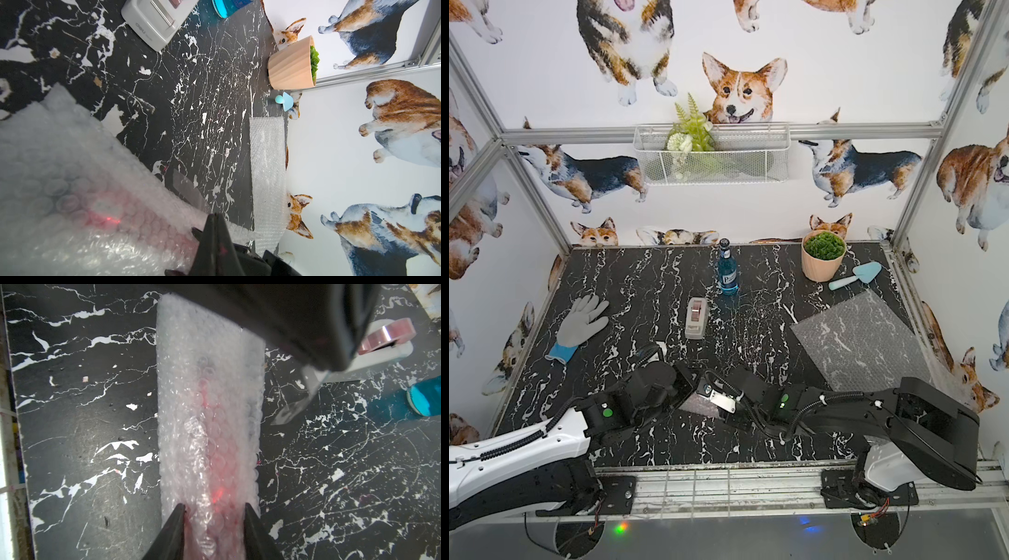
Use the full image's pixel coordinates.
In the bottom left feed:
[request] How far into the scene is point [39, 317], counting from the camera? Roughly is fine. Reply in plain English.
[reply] From the lens, point [39, 317] is about 15cm away.
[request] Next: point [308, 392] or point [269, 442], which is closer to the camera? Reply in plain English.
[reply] Of point [308, 392] and point [269, 442], the shallower in depth is point [269, 442].
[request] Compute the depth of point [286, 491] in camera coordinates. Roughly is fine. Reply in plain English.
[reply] Along the camera's viewing axis, point [286, 491] is 17cm out.
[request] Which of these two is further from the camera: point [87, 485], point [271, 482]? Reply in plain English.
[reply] Between point [271, 482] and point [87, 485], the one that lies farther from the camera is point [271, 482].
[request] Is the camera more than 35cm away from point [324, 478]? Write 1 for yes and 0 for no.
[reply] 0
